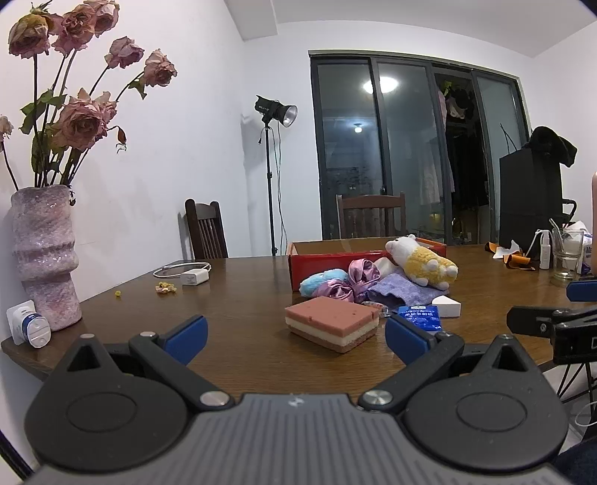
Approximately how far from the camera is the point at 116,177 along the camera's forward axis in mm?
640

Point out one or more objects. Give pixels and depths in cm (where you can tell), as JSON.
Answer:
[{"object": "purple cloth", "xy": [395, 289], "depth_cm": 39.4}, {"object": "plug adapter", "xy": [28, 324]}, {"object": "pink vase", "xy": [43, 257]}, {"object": "red cardboard box", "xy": [317, 263], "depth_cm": 52.2}, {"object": "yellow-white plush animal", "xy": [423, 261], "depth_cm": 40.6}, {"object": "white charger", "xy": [194, 276], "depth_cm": 61.0}]

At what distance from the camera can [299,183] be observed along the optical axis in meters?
2.203

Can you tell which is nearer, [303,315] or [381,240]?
[303,315]

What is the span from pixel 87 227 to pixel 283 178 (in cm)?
179.1

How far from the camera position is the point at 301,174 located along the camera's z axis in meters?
2.193

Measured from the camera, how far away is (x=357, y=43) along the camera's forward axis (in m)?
1.998

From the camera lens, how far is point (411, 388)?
0.063 m

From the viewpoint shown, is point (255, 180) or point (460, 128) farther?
point (460, 128)

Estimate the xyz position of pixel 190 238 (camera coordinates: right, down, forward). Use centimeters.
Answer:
(-42.3, -4.1, 105.1)

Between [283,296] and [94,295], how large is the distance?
0.470 metres

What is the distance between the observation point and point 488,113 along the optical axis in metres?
2.063

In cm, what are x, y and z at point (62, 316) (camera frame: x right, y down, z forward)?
(-39.1, 11.2, 33.1)

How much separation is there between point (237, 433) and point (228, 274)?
0.697 meters

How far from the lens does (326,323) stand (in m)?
0.298

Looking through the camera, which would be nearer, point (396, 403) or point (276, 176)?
point (396, 403)

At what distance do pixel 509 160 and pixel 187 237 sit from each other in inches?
49.57

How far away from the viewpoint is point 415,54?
1.976m
